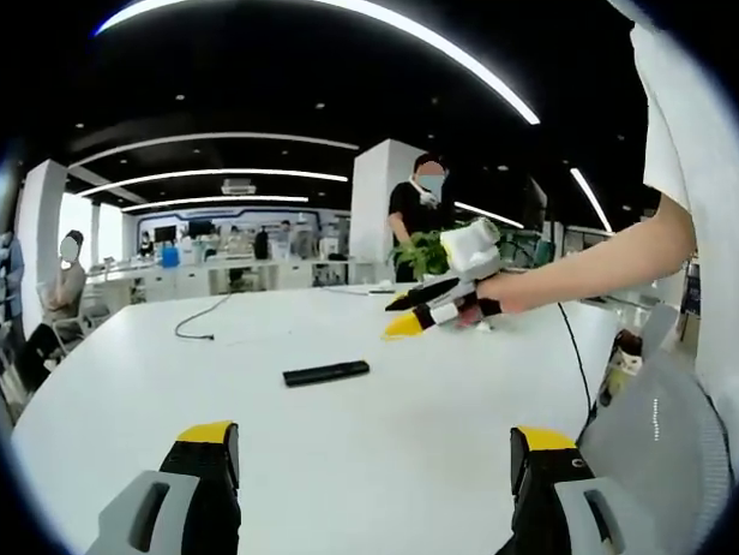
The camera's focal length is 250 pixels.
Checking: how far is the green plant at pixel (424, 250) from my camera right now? ~81cm
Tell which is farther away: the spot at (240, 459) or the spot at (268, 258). the spot at (268, 258)
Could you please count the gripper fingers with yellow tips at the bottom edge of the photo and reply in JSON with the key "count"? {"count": 2}
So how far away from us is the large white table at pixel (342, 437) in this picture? ~25cm
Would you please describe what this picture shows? A wide-angle view of a bright office or lab shows a white table with a long black object on it, an arm reaching in from the right with a yellow-tipped gripper, and people and desks in the background.
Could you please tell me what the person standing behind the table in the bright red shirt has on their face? The person standing behind the table is wearing a black shirt rather than a red one, and their face is covered by a blurred or masked-out patch.
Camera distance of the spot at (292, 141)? ~348cm
